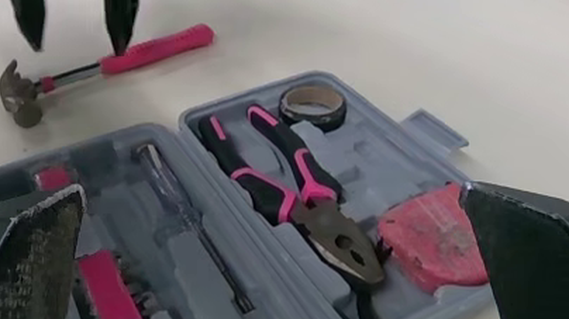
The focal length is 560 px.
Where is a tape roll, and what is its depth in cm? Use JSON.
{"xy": [314, 104], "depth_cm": 36.3}
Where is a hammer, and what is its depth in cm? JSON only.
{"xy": [17, 90], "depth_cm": 39.1}
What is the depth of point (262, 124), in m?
0.34
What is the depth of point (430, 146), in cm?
32.1
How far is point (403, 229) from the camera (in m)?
0.27
